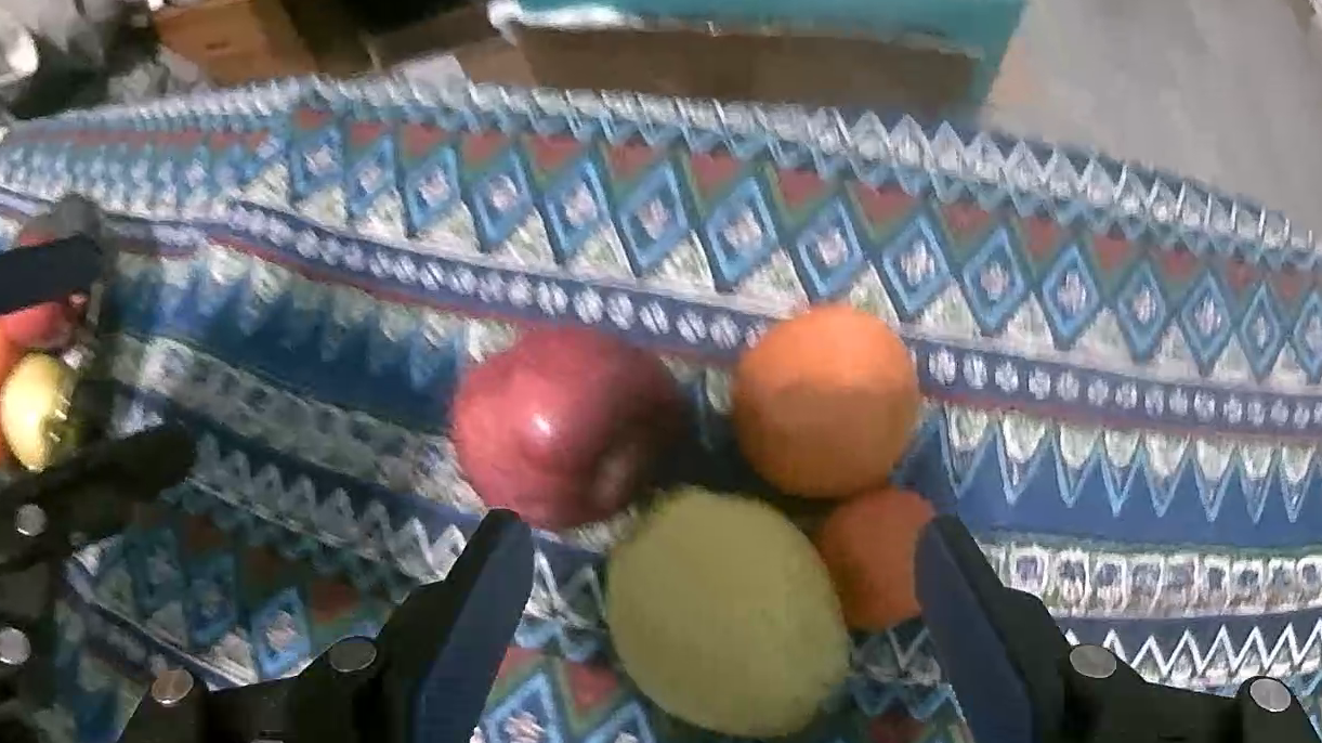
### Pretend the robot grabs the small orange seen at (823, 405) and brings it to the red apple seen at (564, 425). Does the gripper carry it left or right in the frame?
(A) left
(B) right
A

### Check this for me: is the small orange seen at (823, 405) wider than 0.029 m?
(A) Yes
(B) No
A

